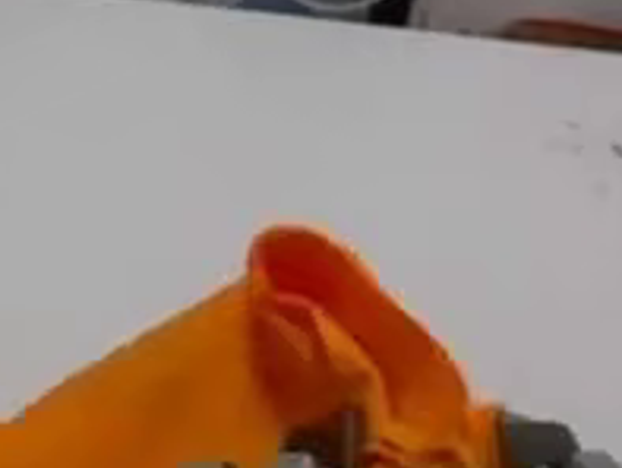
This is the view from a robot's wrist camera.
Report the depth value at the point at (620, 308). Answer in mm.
about 454 mm
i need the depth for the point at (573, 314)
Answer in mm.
about 443 mm
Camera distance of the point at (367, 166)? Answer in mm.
about 514 mm
